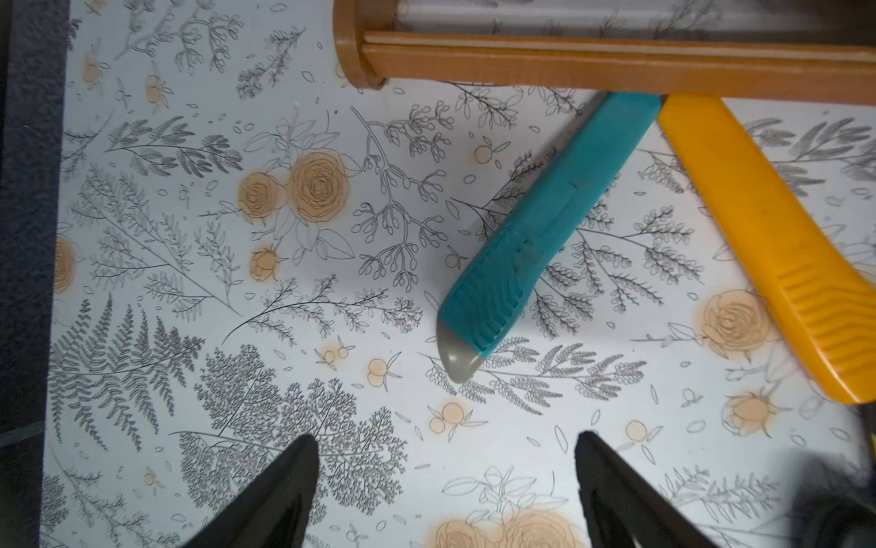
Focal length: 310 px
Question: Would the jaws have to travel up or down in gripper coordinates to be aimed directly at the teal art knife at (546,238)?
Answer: Up.

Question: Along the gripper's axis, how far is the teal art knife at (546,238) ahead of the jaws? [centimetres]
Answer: 7.3 cm.

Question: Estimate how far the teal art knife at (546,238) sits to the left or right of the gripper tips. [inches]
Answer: 1.9 in right.

